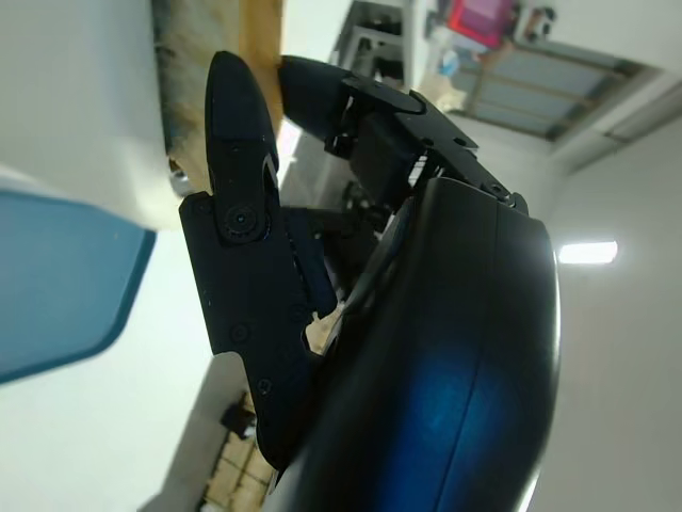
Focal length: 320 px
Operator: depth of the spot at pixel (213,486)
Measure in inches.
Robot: Roughly 120.5 in.
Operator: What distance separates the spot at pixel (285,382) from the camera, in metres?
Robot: The camera is 0.071 m from the spot at pixel (285,382).
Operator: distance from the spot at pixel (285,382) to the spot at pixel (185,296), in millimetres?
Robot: Roughly 458 mm in a straight line.
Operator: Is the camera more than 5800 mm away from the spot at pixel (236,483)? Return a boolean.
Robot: false
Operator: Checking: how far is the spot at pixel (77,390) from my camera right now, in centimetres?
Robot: Approximately 35.7 cm.
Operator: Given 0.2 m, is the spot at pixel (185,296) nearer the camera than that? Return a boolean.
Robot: false
